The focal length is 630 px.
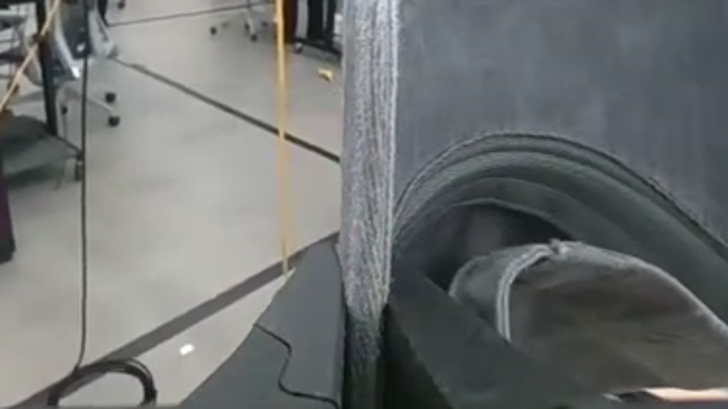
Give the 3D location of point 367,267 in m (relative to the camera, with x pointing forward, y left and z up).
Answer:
(0.087, 0.000, -0.008)

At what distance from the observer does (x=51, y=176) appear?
2945mm

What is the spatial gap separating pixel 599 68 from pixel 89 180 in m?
3.13

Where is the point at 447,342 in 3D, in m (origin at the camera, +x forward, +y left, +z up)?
(0.073, -0.009, -0.015)

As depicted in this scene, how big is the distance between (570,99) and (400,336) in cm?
11.9

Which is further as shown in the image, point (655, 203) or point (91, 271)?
point (91, 271)

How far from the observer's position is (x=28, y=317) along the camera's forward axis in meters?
2.09

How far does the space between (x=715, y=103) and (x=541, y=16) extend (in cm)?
5.3

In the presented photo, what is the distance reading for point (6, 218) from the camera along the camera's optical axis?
230.8 cm

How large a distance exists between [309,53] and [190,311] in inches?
132.26

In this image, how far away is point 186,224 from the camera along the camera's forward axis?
272.5cm

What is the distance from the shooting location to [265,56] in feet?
16.27

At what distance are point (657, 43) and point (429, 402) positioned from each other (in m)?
0.14

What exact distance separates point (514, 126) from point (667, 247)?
0.167 ft

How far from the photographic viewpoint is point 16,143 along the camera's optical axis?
2.76 meters

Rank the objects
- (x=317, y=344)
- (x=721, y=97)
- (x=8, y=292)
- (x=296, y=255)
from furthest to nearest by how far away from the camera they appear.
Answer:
(x=296, y=255) > (x=8, y=292) > (x=721, y=97) > (x=317, y=344)

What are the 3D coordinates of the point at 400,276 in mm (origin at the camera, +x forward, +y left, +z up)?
(94, -5, -10)

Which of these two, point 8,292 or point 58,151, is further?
point 58,151

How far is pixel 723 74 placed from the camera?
176 mm

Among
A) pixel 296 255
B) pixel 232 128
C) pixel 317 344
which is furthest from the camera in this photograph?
pixel 232 128

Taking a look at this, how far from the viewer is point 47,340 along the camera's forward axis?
201.1 centimetres

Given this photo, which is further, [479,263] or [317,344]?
[479,263]

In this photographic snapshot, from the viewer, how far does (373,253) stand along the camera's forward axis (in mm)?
88
